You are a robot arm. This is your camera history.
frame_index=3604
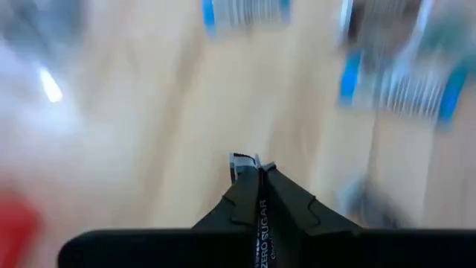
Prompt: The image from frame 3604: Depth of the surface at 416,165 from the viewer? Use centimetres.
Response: 20.0

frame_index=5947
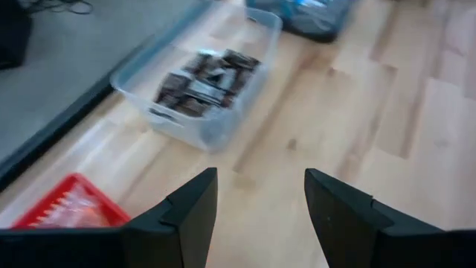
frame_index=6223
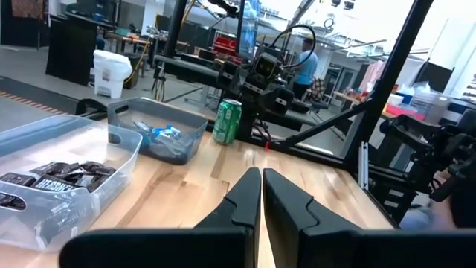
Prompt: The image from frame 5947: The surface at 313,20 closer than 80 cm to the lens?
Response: yep

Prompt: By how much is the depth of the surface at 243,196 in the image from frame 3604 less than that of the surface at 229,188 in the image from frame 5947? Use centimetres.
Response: 19.9

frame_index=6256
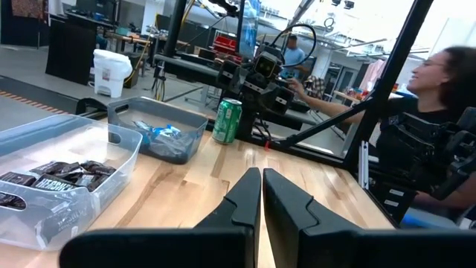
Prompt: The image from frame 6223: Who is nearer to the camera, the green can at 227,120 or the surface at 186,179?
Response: surface at 186,179

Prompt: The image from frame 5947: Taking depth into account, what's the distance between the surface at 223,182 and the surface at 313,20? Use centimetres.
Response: 30.5

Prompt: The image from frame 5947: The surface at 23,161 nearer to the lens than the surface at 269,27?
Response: yep

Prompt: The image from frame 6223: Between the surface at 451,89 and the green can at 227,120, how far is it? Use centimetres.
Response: 424.8

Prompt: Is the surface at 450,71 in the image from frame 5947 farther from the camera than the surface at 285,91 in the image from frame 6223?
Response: nope

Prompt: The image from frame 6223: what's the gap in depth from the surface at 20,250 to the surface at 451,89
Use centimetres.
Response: 323.1

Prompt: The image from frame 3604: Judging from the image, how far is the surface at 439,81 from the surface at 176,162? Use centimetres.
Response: 24.7

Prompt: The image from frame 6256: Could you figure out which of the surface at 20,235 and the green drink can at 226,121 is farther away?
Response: green drink can at 226,121

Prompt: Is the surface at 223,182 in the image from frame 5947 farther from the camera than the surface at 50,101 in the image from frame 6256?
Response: nope

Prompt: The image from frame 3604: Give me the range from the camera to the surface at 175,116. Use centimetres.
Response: 24.4

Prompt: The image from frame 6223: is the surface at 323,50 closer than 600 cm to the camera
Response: yep

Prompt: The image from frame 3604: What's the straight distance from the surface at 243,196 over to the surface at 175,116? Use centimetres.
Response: 18.5

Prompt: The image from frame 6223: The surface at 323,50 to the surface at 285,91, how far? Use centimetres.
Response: 411.1

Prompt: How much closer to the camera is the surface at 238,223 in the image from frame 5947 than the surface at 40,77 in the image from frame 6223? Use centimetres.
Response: 327.2

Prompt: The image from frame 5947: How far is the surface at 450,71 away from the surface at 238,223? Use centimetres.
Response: 37.6

